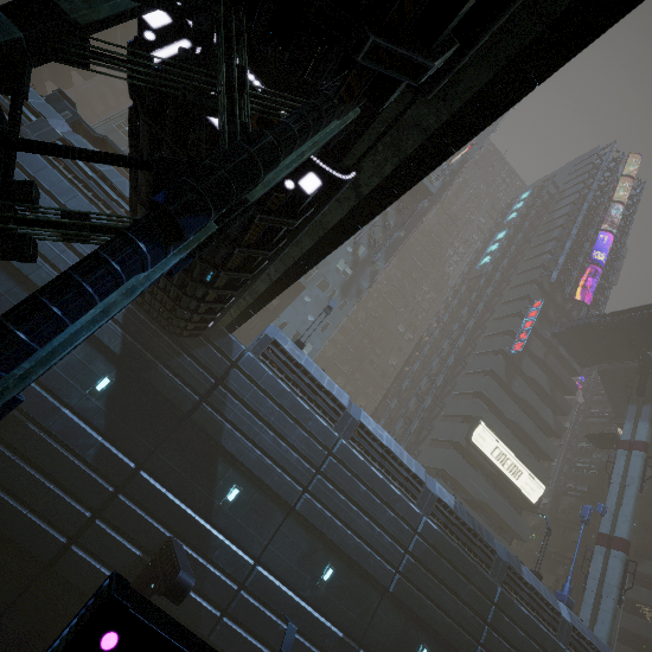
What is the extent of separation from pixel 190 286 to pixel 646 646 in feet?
186

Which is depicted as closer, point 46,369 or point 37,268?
point 46,369

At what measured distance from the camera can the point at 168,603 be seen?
45.7 feet

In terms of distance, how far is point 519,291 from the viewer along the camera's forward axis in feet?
155

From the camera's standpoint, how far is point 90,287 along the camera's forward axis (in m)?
2.78

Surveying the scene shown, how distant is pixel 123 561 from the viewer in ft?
44.6

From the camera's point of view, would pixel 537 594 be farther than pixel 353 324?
No

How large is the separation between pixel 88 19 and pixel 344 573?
19.5 m

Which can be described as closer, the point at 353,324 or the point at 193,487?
the point at 193,487

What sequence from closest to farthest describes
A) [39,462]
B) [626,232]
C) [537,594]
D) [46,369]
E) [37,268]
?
[46,369] < [39,462] < [37,268] < [537,594] < [626,232]

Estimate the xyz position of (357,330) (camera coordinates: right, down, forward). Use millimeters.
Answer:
(5380, 553, 64240)

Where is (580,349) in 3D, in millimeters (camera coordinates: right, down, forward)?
(28761, 2515, 42723)

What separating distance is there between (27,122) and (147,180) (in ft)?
43.6

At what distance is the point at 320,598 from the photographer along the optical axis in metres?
16.5

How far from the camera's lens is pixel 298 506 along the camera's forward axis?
1658cm

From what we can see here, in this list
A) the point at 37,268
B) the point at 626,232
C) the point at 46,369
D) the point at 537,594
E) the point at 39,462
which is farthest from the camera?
the point at 626,232

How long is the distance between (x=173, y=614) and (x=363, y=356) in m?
51.7

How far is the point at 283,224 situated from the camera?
5.98 metres

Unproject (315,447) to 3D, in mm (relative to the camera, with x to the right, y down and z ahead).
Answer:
(-436, 5439, 17419)

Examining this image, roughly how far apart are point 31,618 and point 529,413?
1728 inches

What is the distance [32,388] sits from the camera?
1334 centimetres

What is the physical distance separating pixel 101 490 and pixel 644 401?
4480 centimetres

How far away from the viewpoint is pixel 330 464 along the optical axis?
691 inches
